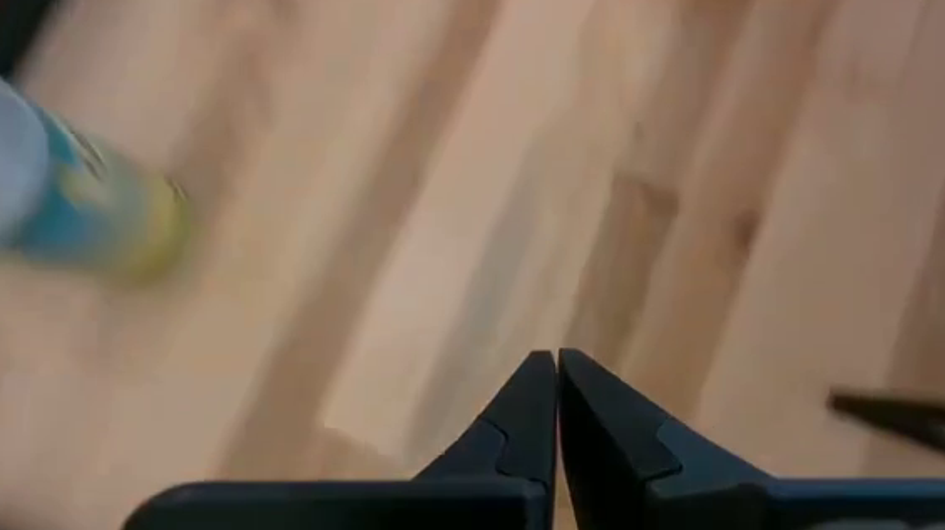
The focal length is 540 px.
Q: need to line up on the can, how much each way
Answer in a sentence.
A: The lateral and vertical move bringing the gripper in line with the can is 182mm to the left and 11mm up.
Q: How far does the TCP still need to travel forward to reach the level of the can? Answer in a sentence.
A: Only counting the approach direction, the can is forward of the fingertip plane by 110mm.
